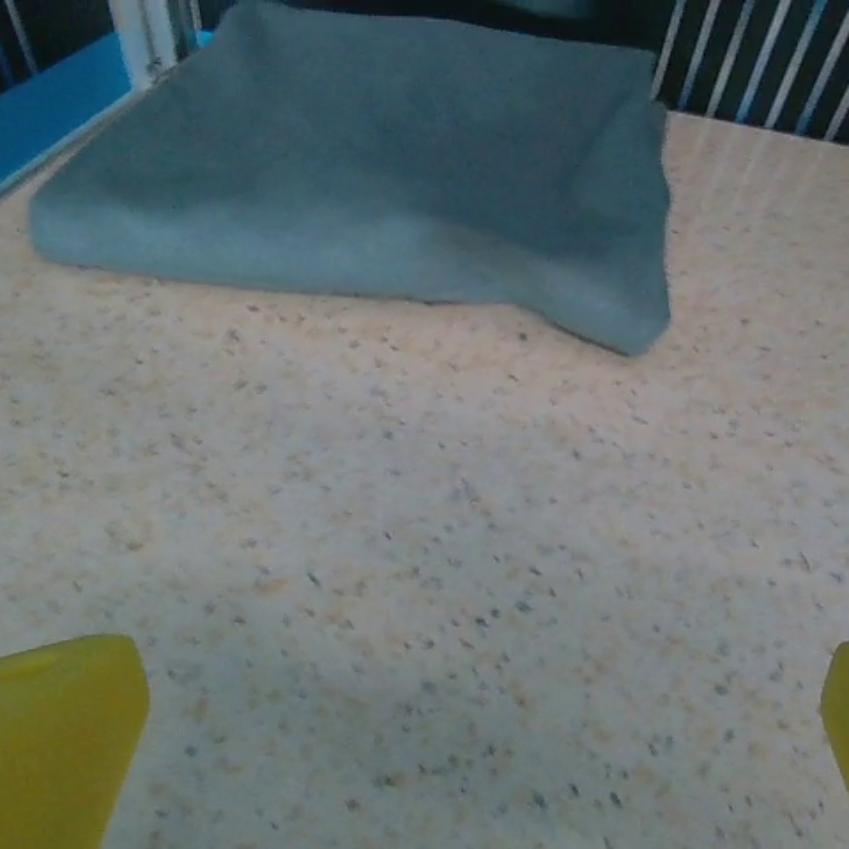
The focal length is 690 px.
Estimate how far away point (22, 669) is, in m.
0.080
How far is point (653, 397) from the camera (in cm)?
24.1
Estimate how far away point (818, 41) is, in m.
0.386
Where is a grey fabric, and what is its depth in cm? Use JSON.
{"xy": [336, 154], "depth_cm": 26.5}
